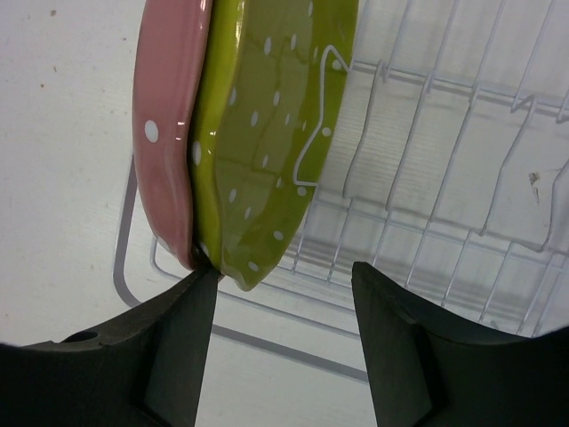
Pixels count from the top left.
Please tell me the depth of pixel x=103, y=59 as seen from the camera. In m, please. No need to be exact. 0.30 m.
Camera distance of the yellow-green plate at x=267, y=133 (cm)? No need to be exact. 17 cm.
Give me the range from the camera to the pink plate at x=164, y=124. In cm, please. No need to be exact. 10 cm.
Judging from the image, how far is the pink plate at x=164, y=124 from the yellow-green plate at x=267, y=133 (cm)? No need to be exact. 7 cm.
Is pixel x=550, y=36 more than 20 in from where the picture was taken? No.
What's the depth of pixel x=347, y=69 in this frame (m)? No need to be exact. 0.26 m.
